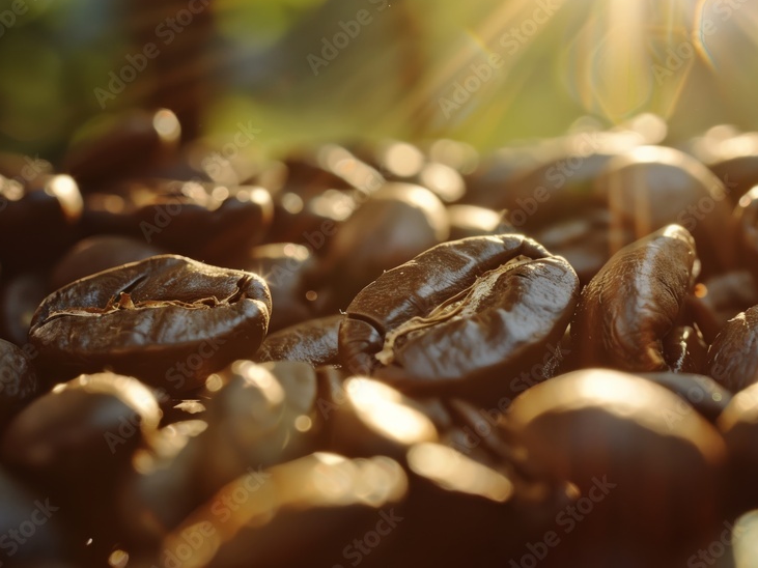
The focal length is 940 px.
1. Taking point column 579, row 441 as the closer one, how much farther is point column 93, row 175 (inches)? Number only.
1.1
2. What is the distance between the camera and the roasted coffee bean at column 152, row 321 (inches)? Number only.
1.8
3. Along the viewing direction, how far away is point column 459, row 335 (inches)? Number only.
1.7
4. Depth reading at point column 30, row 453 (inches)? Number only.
1.6
